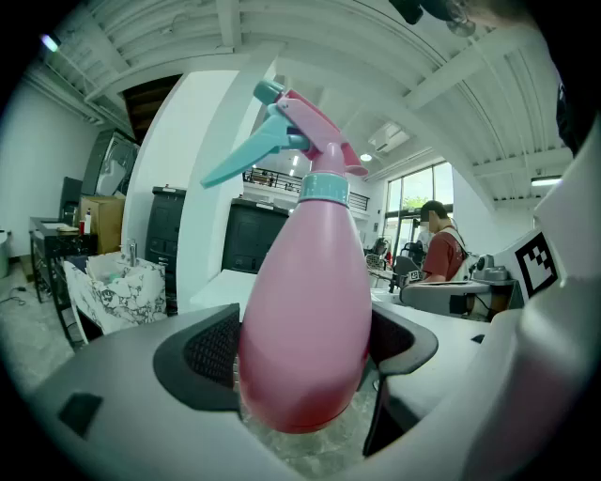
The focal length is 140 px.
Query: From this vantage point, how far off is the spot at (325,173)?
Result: Approx. 0.094 metres.
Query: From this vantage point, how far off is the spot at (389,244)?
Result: Approx. 5.795 metres.
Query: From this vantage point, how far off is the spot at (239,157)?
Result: Approx. 0.090 metres.
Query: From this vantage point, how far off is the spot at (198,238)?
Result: Approx. 0.729 metres.
